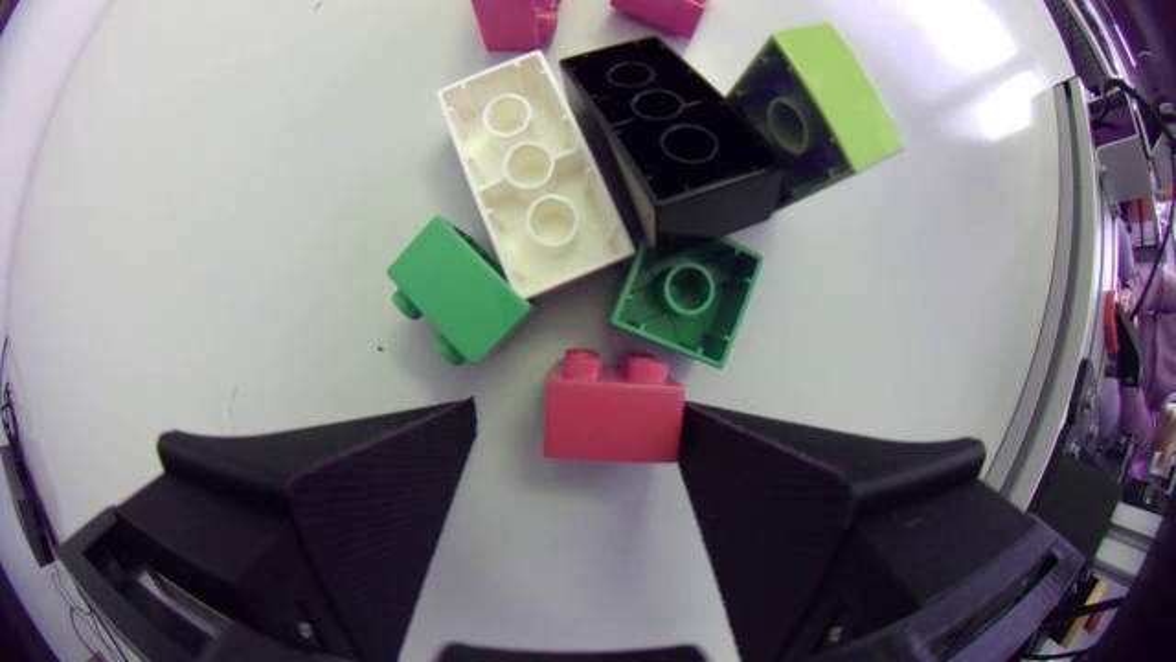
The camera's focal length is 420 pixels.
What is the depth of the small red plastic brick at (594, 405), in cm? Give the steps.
True size ≈ 3.2 cm
Edges: (544, 402), (683, 412)
Size in the image = √((683 - 544)² + (412 - 402)²) = 139 px
Depth = focal length × true size / size in the image = 420 × 3.2 / 139 = 9.7 cm
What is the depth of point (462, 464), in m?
0.112
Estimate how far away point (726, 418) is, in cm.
8.5
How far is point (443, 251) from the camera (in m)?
0.092
